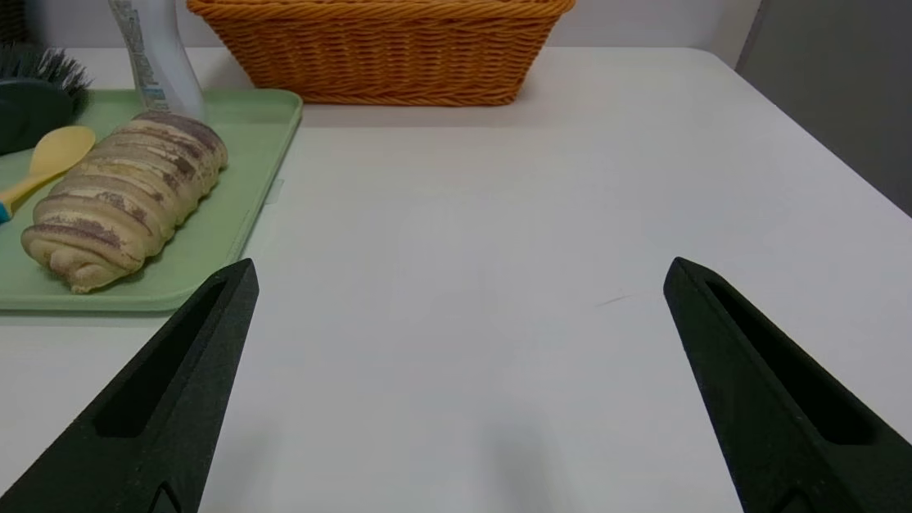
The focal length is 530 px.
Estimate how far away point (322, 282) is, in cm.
28.0
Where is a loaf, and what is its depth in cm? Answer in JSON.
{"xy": [112, 211], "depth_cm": 26.2}
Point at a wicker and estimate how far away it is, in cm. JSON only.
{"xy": [353, 52], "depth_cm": 41.1}
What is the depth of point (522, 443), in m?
0.210
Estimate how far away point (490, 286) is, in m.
0.278
